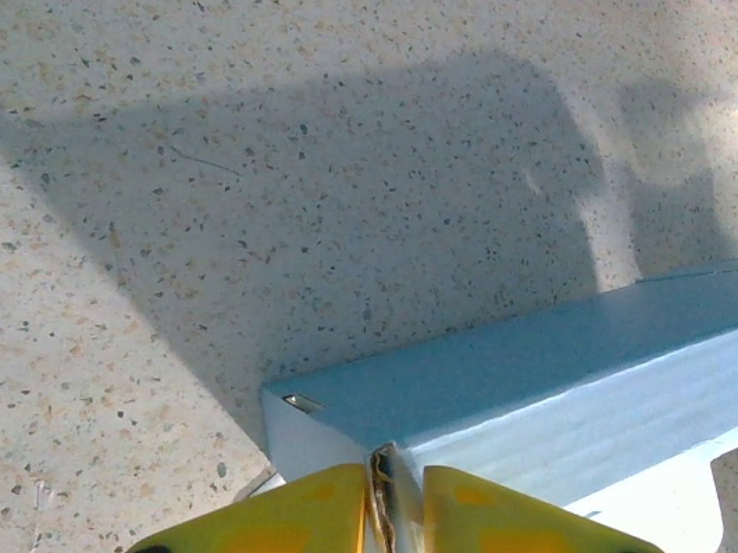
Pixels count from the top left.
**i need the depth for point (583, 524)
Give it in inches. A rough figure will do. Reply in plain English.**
Looking through the camera, point (583, 524) is about 3 inches away.

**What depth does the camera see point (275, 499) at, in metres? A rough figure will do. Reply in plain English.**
Point (275, 499) sits 0.08 metres from the camera.

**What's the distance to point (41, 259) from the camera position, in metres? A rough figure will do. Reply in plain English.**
In camera coordinates, point (41, 259) has a depth of 0.18 metres.

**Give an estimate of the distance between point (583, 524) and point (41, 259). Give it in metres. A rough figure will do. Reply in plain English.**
The segment joining point (583, 524) and point (41, 259) has a length of 0.19 metres.

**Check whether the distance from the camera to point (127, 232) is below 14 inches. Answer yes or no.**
Yes

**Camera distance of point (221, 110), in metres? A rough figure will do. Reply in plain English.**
In camera coordinates, point (221, 110) has a depth of 0.22 metres.

